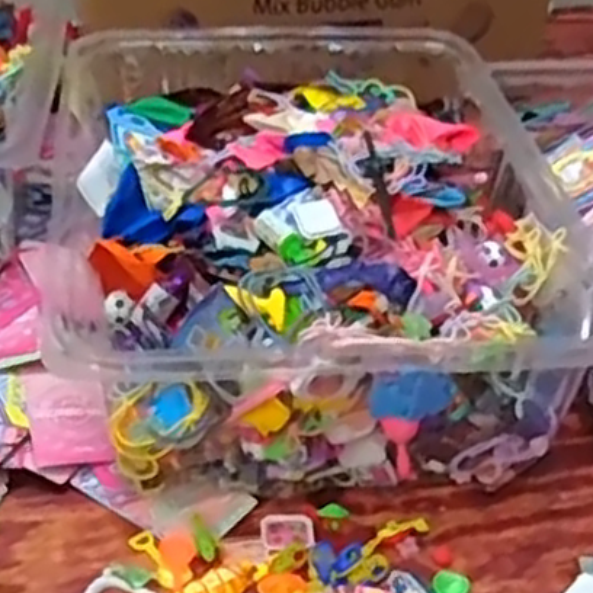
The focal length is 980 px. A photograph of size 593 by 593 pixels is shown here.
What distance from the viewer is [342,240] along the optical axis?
0.636 metres

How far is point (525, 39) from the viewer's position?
3.606 ft

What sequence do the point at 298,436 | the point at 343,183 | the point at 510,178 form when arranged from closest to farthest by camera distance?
1. the point at 298,436
2. the point at 343,183
3. the point at 510,178

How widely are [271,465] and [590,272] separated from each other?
0.230 meters

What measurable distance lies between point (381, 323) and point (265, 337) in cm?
6.9

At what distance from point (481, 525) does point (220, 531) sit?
172mm

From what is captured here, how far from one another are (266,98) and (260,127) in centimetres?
5.7

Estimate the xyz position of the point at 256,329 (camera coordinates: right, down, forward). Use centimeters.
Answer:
(-2.4, 2.0, 58.8)

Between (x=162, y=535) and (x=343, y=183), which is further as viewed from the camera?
(x=343, y=183)

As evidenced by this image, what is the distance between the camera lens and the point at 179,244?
2.088 feet

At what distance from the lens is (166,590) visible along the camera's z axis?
57.5 cm

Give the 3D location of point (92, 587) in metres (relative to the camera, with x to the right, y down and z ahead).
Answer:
(-0.122, 0.174, 0.571)

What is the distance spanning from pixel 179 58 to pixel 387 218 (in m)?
0.319

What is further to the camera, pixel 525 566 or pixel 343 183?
pixel 343 183

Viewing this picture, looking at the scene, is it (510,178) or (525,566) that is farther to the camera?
(510,178)

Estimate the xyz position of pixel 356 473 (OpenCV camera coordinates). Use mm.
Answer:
(40, 117, 639)

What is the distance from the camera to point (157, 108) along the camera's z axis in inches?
31.97

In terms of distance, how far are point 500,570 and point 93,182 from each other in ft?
1.225

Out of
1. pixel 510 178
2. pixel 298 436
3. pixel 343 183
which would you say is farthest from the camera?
pixel 510 178

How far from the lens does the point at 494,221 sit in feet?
2.340

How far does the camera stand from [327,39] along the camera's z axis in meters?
0.892

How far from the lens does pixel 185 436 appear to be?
1.942 ft

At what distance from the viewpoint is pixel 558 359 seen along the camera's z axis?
1.861 feet
